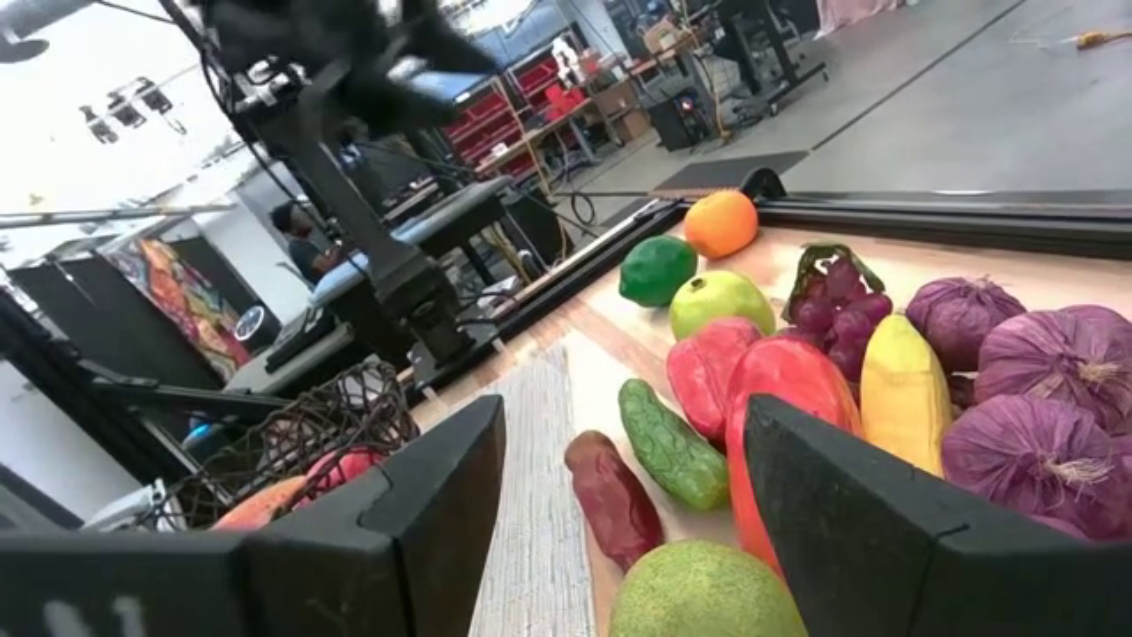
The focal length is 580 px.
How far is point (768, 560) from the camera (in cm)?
22.5
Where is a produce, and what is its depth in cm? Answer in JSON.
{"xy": [685, 466], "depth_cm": 31.3}
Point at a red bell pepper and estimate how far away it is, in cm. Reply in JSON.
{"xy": [704, 354], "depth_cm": 35.6}
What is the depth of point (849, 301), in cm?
30.1
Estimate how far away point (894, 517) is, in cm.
6.3
